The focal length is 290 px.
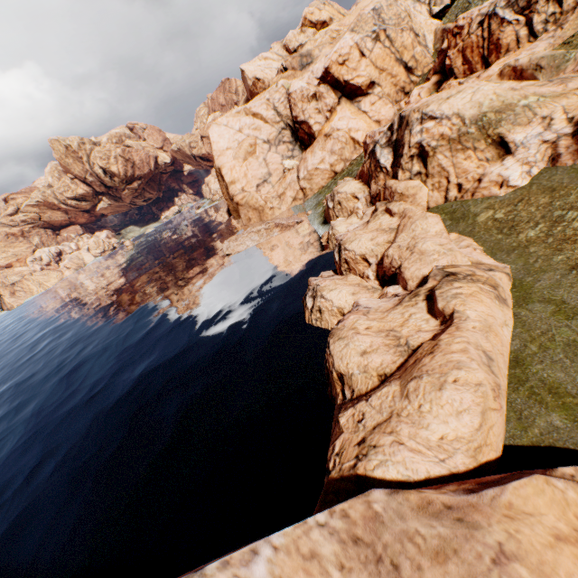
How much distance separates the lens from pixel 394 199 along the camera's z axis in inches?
977

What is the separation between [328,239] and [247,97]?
2490 inches

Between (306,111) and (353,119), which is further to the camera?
(306,111)

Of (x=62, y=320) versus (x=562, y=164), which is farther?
(x=62, y=320)

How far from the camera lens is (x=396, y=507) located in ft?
18.6

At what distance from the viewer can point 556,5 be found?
31.7m

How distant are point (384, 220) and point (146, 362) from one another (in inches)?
1007

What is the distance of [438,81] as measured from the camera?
4631 cm

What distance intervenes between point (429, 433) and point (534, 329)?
27.4 feet

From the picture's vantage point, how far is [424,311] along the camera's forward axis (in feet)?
42.4

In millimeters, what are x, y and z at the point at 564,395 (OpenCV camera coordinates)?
(9495, 3652, 9945)

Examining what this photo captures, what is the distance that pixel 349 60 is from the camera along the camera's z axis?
50688 mm

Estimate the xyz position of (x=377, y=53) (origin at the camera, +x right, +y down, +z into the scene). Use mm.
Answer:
(15311, -40907, 50250)

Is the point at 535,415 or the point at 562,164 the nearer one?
the point at 535,415

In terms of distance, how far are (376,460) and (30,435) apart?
32822 millimetres

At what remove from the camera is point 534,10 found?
3262 cm

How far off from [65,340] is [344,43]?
68220 millimetres

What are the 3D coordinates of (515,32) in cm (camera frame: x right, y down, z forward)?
(2686, -3051, 3431)

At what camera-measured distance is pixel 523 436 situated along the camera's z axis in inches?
387

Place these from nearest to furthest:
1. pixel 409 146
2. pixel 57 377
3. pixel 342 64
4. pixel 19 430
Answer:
pixel 409 146
pixel 19 430
pixel 57 377
pixel 342 64

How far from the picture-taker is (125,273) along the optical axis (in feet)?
236

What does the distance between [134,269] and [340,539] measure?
76760 mm

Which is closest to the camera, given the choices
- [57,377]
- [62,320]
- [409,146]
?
[409,146]
